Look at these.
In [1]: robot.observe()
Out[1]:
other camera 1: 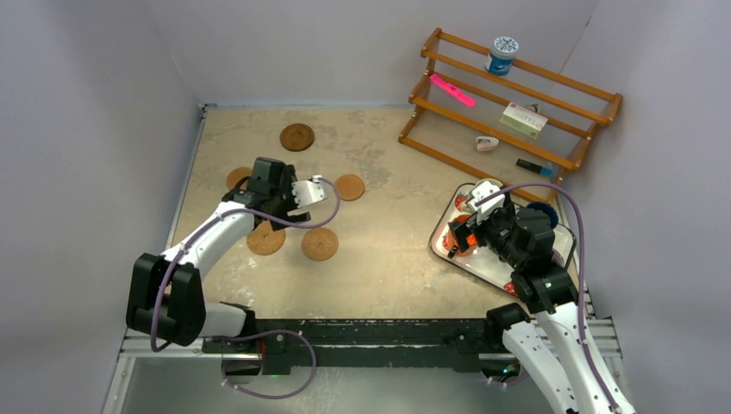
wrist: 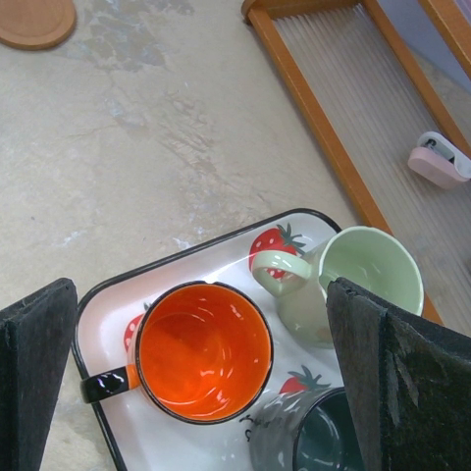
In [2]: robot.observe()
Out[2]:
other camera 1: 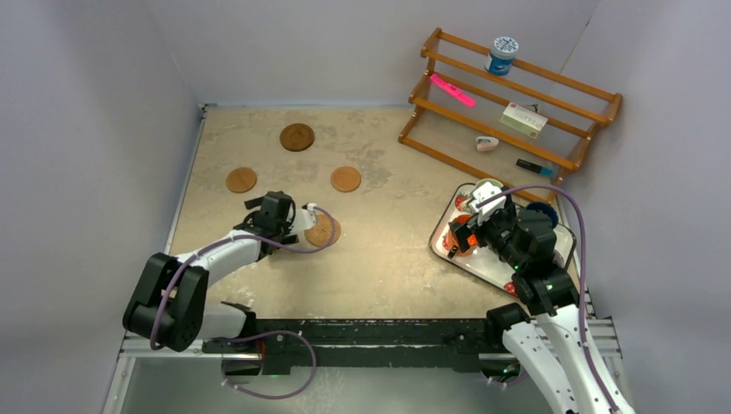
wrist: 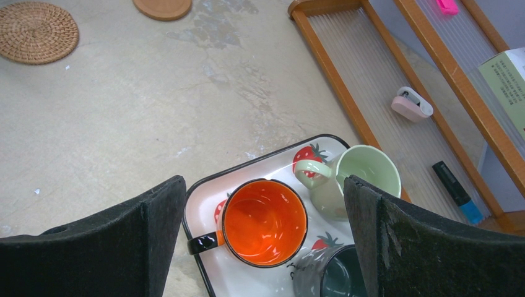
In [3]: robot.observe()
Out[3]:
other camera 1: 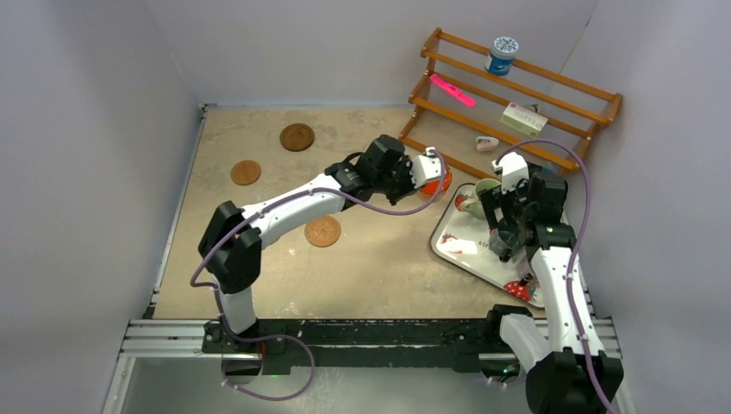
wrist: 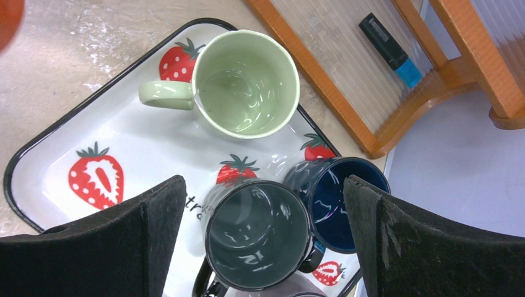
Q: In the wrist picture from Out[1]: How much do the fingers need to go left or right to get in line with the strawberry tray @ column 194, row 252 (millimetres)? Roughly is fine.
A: 8 left
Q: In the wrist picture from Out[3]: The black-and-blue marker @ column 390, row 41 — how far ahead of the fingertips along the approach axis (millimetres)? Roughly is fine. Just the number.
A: 228
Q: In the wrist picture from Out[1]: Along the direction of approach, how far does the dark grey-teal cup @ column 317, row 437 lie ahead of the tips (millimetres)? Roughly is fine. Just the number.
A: 11
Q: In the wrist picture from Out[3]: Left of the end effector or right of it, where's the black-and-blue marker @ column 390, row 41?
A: right
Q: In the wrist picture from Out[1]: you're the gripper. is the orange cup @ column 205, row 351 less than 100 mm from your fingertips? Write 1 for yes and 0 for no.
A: 0
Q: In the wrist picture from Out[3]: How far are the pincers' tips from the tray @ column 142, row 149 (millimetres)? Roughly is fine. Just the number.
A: 172
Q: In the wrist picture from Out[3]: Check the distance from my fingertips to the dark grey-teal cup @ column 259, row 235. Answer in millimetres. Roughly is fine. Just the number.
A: 168
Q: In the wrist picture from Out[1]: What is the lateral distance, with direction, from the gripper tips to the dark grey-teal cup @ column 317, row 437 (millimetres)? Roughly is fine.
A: 93 right
